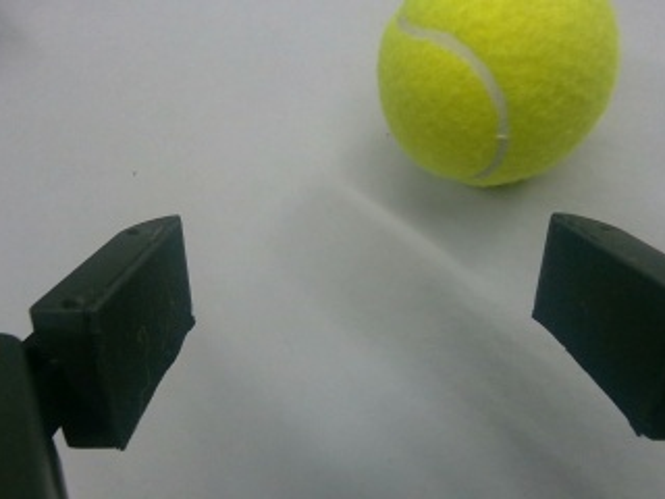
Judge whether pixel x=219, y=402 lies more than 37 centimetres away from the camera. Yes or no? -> no
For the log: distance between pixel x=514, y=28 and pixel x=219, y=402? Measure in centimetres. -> 13.8 centimetres
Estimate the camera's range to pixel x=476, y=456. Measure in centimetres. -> 12.6 centimetres
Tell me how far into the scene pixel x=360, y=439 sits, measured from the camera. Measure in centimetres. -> 13.5 centimetres
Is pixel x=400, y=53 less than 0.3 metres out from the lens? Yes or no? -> yes
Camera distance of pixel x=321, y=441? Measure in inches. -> 5.4 inches
